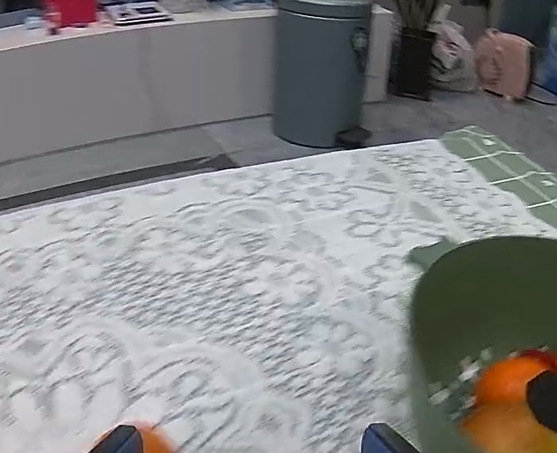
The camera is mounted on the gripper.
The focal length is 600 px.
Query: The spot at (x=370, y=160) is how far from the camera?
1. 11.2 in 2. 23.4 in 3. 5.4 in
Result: 2
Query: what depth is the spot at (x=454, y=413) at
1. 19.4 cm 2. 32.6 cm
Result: 2
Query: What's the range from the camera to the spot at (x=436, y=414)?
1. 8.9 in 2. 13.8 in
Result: 1
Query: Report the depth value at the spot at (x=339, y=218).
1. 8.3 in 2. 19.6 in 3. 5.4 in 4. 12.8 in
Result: 2
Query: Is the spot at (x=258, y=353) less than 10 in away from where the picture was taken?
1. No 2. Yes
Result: 1
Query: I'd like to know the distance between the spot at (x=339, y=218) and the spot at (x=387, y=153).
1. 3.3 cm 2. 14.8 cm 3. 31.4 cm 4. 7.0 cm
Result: 2
